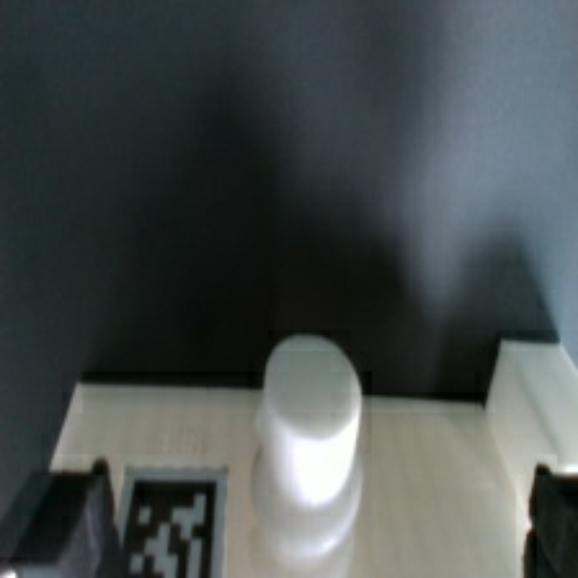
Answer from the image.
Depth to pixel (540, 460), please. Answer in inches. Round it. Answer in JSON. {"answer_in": 4}
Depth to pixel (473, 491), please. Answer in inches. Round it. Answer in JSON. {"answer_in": 4}
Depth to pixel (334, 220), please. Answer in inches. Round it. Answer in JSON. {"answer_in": 4}
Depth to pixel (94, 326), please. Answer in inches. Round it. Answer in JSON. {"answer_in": 4}
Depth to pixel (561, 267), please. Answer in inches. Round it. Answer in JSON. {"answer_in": 5}
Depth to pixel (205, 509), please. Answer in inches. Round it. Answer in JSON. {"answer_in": 4}
